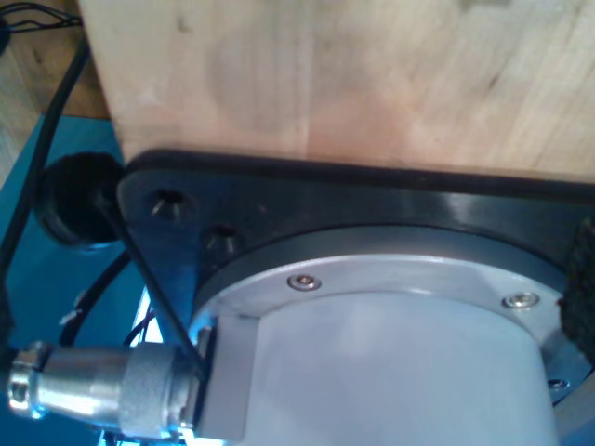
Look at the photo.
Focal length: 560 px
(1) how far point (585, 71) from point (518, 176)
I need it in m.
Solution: 0.029 m
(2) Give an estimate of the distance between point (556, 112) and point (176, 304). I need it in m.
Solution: 0.117 m
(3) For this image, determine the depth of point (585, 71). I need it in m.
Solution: 0.108 m
